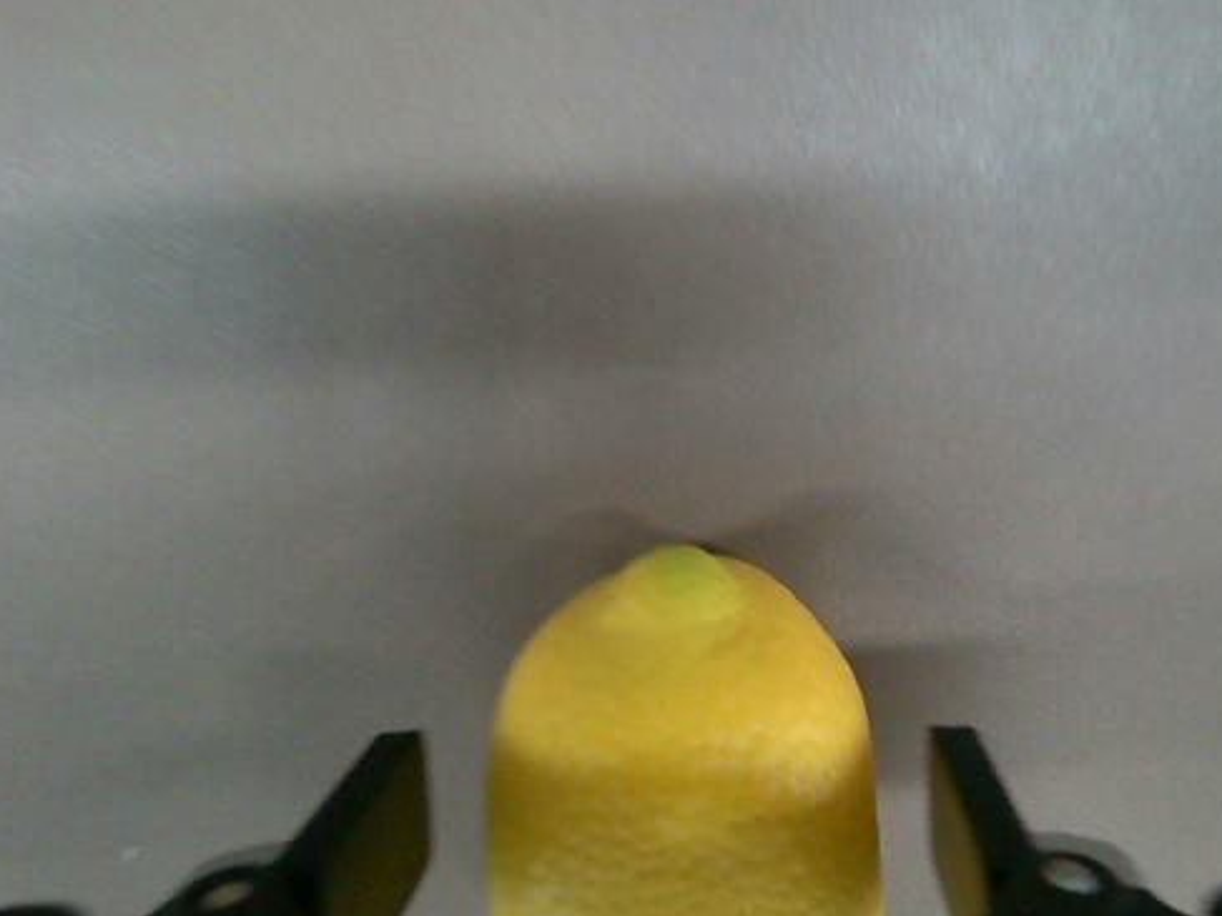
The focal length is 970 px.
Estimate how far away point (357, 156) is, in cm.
16.0
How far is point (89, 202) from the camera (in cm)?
16.1
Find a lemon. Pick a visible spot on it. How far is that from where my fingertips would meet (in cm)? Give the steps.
Where the fingertips would meet: at (677, 756), depth ≈ 16.4 cm
Lemon: at (688, 839), depth ≈ 12.6 cm
Forward = object depth - fingertip depth = 12.6 - 16.4 = -3.8 cm
Right of the fingertips ≈ 0.4 cm
Down from the fingertips ≈ -0.3 cm
Straight-line distance = √(forward² + right² + down²) = √((-3.8)² + 0.4² + (-0.3)²) = 3.8 cm
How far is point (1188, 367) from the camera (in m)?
0.17
